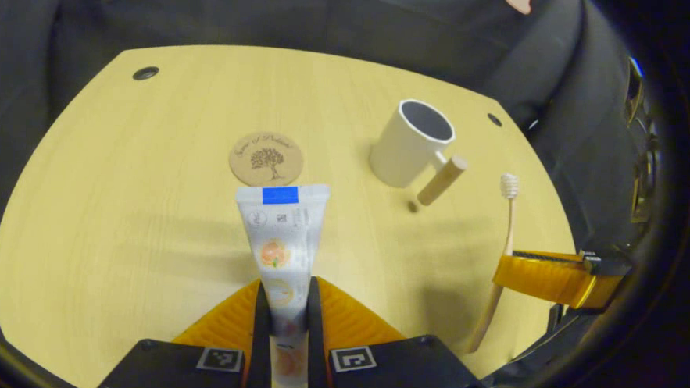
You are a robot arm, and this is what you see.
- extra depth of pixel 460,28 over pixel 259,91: 159 mm
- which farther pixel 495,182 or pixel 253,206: pixel 495,182
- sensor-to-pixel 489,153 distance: 544 mm
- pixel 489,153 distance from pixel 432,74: 433 mm
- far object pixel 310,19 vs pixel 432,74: pixel 432,74
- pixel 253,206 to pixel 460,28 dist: 911 mm
